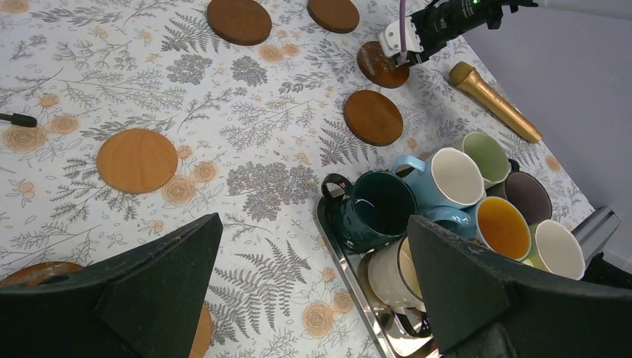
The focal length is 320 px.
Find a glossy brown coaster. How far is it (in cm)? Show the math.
Pixel: (374, 119)
Edges: (351, 96), (395, 140)
Span in pixels = sqrt((395 - 351)^2 + (140 - 96)^2) = 62 px
Actual span ≈ 10.8 cm
Distance = focal length * actual span / span in pixels = 320 * 10.8 / 62 = 55.7 cm
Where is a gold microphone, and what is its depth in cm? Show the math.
Pixel: (466, 78)
Edges: (453, 68), (541, 136)
Span in pixels = sqrt((541 - 453)^2 + (136 - 68)^2) = 111 px
Actual span ≈ 23.2 cm
Distance = focal length * actual span / span in pixels = 320 * 23.2 / 111 = 66.9 cm
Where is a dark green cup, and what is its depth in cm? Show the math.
Pixel: (374, 210)
Edges: (331, 217), (413, 193)
Span in pixels = sqrt((413 - 331)^2 + (217 - 193)^2) = 85 px
Actual span ≈ 11.3 cm
Distance = focal length * actual span / span in pixels = 320 * 11.3 / 85 = 42.5 cm
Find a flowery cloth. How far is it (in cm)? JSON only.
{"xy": [117, 65], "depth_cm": 44.9}
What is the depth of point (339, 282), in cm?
42.3
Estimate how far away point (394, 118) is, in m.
0.566
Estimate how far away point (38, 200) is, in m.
0.351
